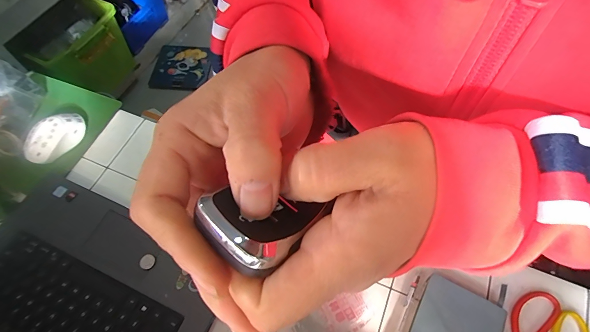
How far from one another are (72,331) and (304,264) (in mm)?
425

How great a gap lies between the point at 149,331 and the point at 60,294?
12.9cm

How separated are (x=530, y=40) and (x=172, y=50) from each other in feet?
5.527

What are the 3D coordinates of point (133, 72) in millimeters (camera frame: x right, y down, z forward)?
(-724, -419, 1463)

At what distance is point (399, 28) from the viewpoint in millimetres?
155

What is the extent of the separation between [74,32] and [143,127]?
3.012 ft

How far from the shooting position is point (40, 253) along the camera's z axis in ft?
1.416

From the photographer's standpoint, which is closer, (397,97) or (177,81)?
(397,97)

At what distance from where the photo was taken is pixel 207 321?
15.61 inches

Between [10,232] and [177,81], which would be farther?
[177,81]

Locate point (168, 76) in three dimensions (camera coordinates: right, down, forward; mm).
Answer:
(-580, -407, 1491)

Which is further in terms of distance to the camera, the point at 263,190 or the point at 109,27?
the point at 109,27

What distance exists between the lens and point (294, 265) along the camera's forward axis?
0.350ft

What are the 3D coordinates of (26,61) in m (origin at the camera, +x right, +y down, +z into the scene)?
(-0.860, -0.335, 1.045)

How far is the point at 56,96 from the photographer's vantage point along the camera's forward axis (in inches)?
22.79

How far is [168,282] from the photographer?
1.360ft

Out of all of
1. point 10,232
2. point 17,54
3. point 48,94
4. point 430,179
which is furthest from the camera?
point 17,54

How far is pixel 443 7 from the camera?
133 mm

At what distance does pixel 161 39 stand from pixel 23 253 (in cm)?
136.9

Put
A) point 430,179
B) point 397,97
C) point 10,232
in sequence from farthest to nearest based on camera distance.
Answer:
point 10,232 > point 397,97 > point 430,179

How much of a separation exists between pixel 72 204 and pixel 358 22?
0.484 m

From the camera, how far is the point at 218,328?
40.2 cm

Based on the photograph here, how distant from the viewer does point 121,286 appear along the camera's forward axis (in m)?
0.413
